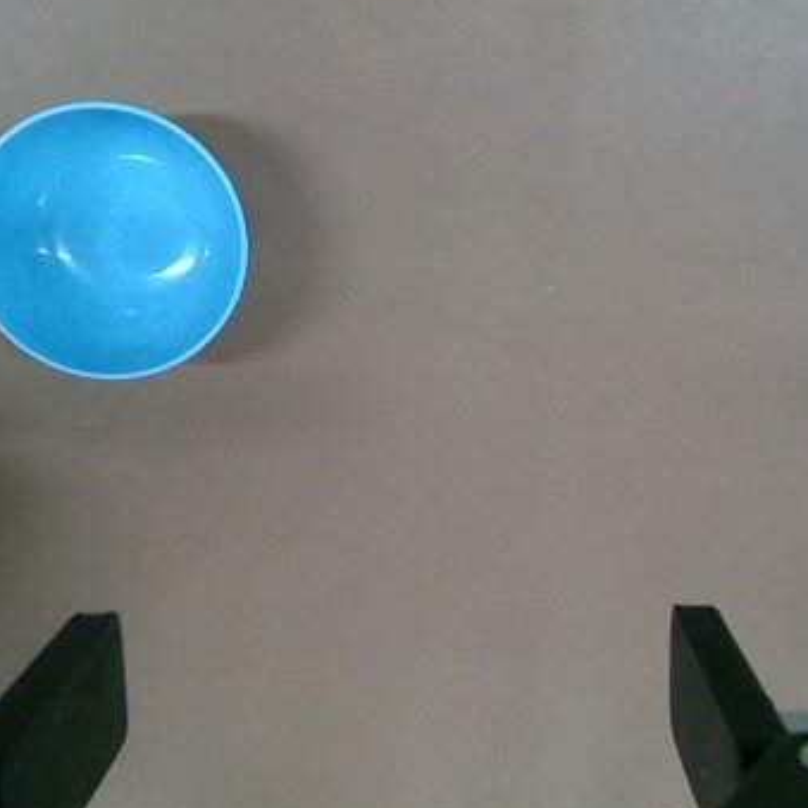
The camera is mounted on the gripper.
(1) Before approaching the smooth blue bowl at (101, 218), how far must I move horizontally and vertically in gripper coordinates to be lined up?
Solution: 0.178 meters left, 0.065 meters up
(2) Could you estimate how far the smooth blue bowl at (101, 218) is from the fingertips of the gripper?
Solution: Roughly 0.375 meters
